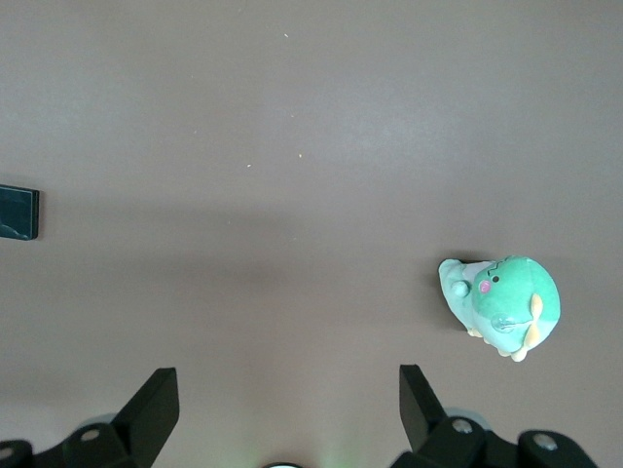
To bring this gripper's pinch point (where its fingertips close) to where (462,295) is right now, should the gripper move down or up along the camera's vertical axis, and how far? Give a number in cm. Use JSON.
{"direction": "down", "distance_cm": 2.7}

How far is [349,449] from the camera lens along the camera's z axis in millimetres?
695

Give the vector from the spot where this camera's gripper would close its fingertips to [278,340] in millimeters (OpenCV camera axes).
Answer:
(-50, 123, 491)

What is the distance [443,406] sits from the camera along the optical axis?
2.211 feet

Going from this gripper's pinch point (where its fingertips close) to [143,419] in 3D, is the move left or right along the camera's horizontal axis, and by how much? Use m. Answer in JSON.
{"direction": "left", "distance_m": 0.044}

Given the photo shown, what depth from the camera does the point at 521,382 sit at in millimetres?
663

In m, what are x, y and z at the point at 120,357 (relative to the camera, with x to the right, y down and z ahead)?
(-0.345, 0.217, 0.667)

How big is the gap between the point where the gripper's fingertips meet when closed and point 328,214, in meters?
0.459

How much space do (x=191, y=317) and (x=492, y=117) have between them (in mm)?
589

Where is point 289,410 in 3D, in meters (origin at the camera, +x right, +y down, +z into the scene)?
(-0.044, 0.318, 0.681)

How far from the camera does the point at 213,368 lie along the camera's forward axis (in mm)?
667

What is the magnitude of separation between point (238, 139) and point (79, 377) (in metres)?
0.517

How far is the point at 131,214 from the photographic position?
2.024 feet

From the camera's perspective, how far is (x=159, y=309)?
2.125 feet

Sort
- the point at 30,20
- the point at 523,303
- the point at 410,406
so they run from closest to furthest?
the point at 410,406 < the point at 523,303 < the point at 30,20

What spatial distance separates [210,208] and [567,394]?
70.3 centimetres

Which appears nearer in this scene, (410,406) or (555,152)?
(410,406)

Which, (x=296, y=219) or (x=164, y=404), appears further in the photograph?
(x=296, y=219)

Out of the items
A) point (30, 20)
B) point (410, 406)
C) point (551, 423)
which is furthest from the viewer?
point (551, 423)

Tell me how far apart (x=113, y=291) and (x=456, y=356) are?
0.604 meters

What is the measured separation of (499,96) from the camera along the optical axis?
1.876ft

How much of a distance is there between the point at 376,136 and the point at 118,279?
0.490 metres

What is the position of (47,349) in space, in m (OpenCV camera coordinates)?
(-0.476, 0.203, 0.666)

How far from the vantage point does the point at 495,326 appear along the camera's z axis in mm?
469

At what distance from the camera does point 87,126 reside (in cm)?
59.1

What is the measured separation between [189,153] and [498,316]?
50.3 cm

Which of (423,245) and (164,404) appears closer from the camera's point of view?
(164,404)
